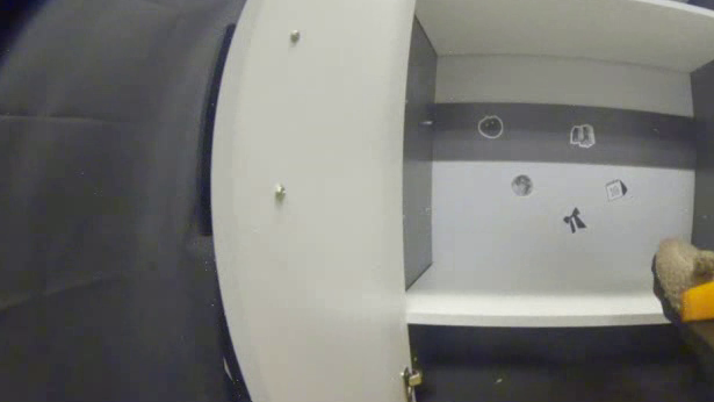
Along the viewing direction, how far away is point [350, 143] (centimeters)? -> Looks like 27.5 cm.
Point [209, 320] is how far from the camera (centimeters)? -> About 100.4 cm.
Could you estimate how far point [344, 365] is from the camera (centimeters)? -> The camera is 24.1 cm from point [344, 365].
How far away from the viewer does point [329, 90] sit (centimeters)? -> I'd estimate 23.9 cm.
